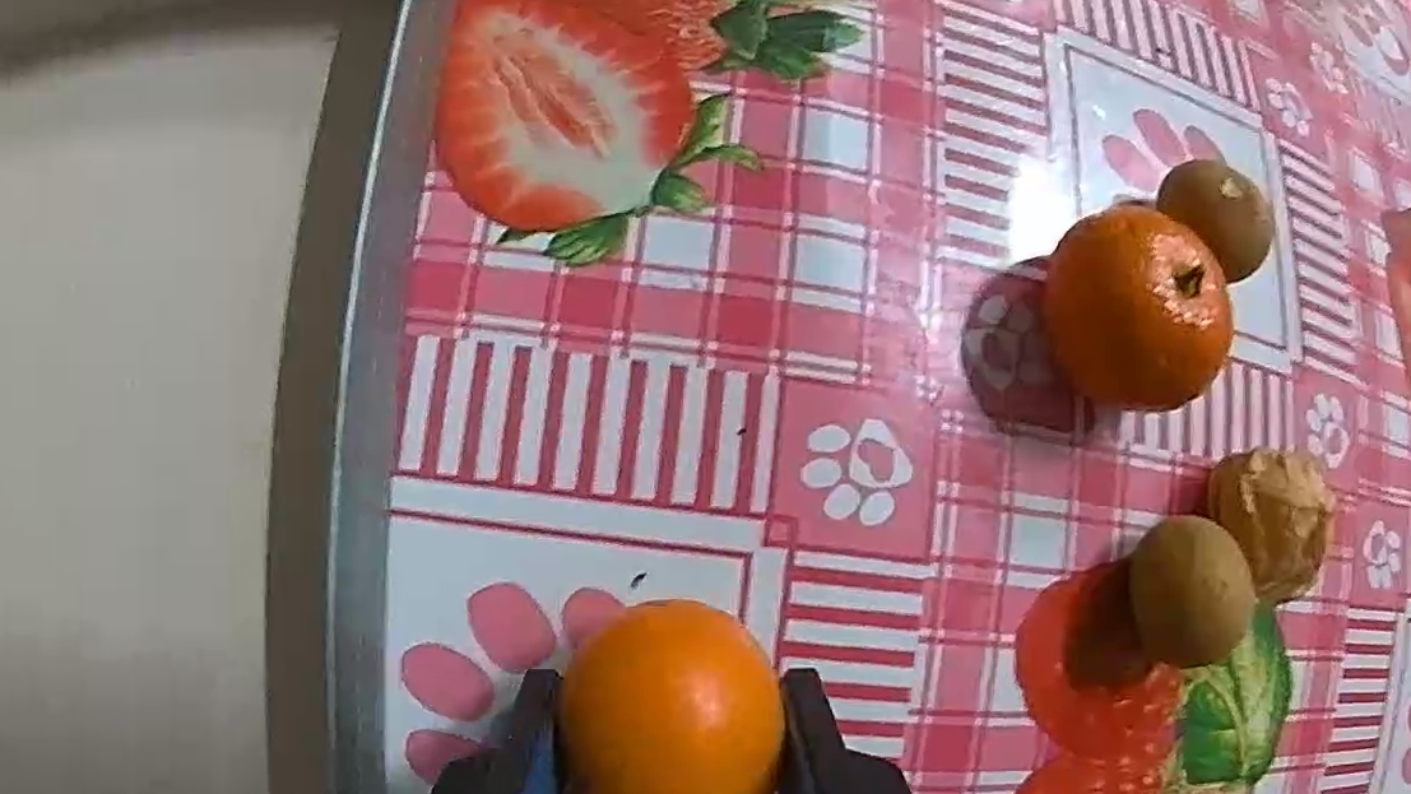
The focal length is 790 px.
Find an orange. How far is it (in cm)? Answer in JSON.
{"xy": [669, 701], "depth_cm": 10.0}
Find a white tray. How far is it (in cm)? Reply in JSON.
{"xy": [46, 426], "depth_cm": 11.9}
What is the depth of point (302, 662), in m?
0.122
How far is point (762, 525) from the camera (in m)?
0.132
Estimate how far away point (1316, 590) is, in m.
0.141
